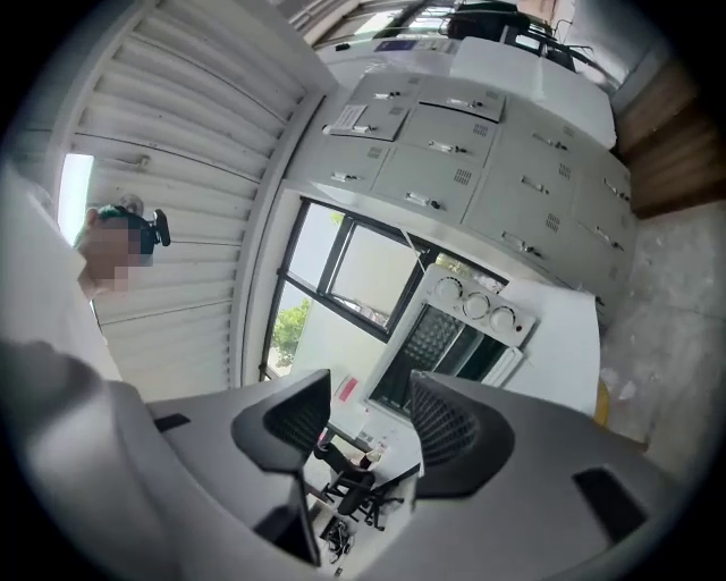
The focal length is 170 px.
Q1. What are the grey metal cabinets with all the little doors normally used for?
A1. Storing belongings securely

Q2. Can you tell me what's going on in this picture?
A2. A fisheye view past two dark gripper fingers shows a room with grey metal lockers, a white oven-like appliance with three dials, a window, an office chair and a person with a blurred face wearing something on their head.

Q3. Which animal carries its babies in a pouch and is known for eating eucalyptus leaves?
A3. The koala

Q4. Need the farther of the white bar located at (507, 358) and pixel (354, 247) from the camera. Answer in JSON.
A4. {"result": "pixel (354, 247)"}

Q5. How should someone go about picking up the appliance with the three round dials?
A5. Make sure it is unplugged and cool, then lift it with both hands from underneath and keep it level.

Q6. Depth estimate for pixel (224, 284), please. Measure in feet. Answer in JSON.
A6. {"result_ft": 5.7}

